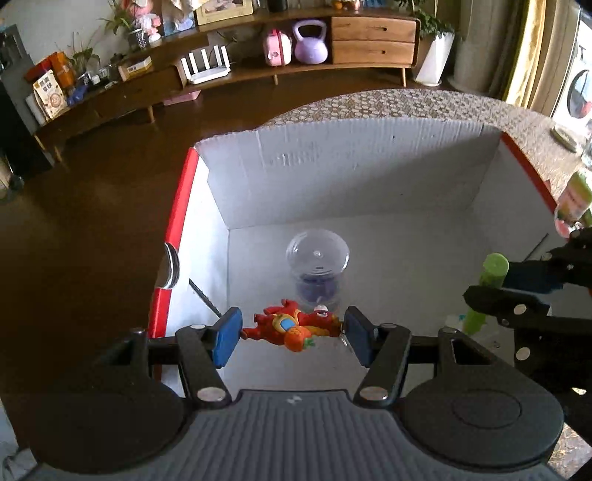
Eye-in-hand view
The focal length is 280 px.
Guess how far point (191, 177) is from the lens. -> Approximately 182 millimetres
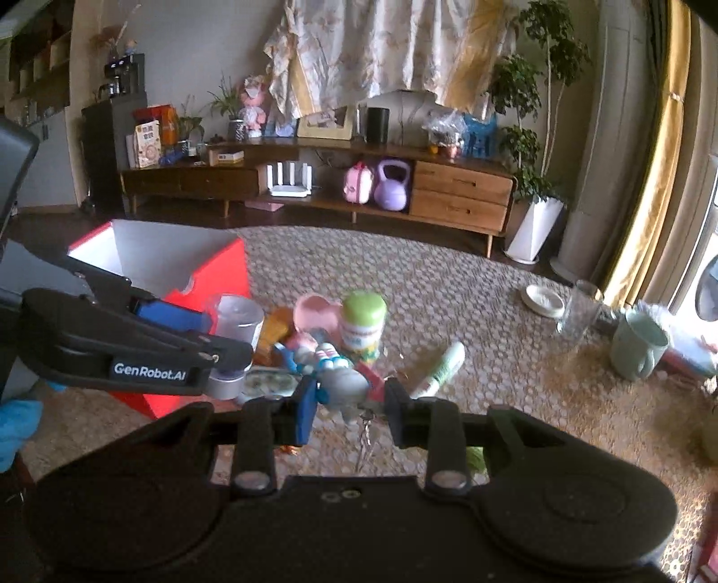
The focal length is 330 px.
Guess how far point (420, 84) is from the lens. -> Approximately 1433 millimetres
